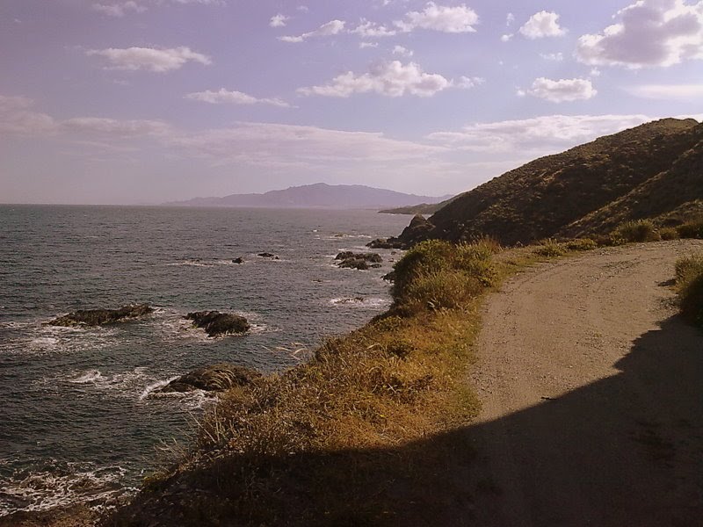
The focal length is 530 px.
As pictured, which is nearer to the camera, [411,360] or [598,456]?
[598,456]

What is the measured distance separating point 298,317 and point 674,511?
2801 cm

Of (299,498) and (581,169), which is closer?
(299,498)

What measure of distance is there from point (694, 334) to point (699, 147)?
38615 mm

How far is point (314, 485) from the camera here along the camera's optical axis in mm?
5902

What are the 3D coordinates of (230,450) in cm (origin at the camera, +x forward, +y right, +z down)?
(633, -143, 221)

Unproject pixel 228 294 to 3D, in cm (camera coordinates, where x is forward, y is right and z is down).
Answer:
(4025, -929, 235)

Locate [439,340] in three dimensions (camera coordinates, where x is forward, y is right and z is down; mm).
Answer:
(11461, 1892, 1647)

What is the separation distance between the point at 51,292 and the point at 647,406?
40.7 meters

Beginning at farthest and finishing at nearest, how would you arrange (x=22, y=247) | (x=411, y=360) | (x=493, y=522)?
(x=22, y=247)
(x=411, y=360)
(x=493, y=522)

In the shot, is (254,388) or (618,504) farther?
(254,388)

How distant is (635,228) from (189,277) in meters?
35.8

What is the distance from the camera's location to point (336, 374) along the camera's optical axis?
8805 mm

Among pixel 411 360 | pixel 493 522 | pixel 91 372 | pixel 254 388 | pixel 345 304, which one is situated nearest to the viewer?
pixel 493 522

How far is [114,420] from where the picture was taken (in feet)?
59.6

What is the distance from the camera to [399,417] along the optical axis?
7.74m

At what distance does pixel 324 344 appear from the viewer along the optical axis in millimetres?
11391

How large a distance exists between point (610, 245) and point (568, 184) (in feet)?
95.5

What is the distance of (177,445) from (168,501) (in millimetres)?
1422

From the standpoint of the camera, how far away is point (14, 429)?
17578 mm

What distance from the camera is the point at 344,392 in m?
8.10

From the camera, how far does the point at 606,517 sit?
5.41 m

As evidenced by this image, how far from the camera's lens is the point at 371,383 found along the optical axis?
8.68 metres
